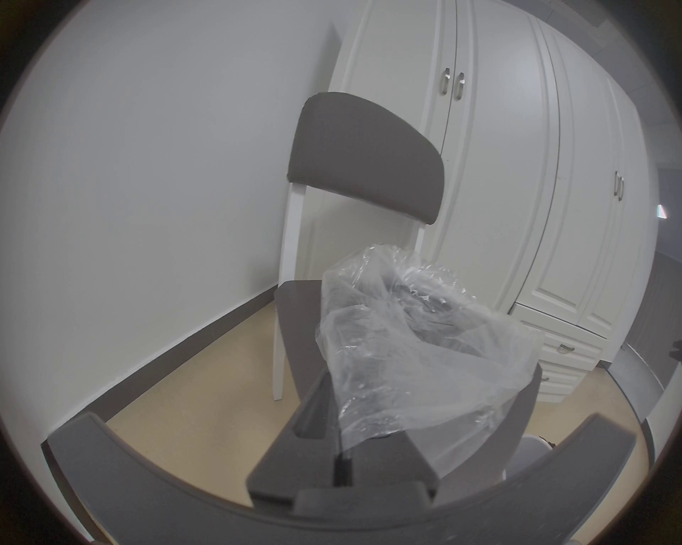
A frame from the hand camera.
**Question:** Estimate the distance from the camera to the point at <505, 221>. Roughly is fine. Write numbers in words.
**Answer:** forty-two centimetres

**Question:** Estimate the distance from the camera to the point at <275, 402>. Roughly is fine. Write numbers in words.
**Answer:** forty-eight centimetres

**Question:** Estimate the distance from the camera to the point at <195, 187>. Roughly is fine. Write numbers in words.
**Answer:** forty-one centimetres

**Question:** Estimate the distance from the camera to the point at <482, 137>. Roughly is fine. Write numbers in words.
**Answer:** thirty-seven centimetres

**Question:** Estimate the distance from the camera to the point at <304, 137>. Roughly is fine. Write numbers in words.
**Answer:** twenty-five centimetres

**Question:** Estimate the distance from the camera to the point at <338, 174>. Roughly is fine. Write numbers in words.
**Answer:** twenty-nine centimetres

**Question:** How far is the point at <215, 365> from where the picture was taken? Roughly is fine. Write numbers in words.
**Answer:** fifty-three centimetres

